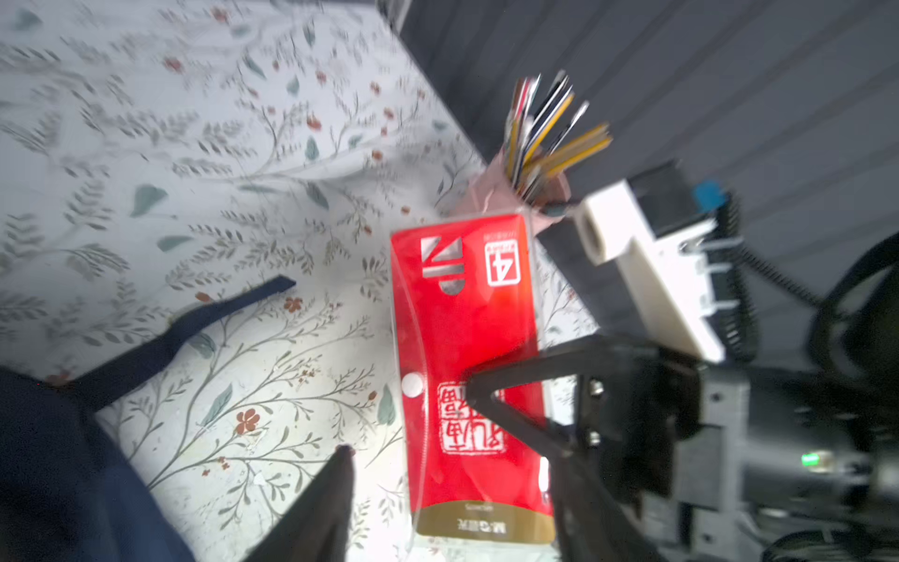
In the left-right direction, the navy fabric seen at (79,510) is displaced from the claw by 16.4 cm to the left.
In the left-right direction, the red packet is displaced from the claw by 1.0 cm to the right.
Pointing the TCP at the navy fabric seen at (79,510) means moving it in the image down.
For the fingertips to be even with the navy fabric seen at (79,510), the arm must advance 2.3 cm.
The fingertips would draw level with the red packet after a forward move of 9.3 cm.
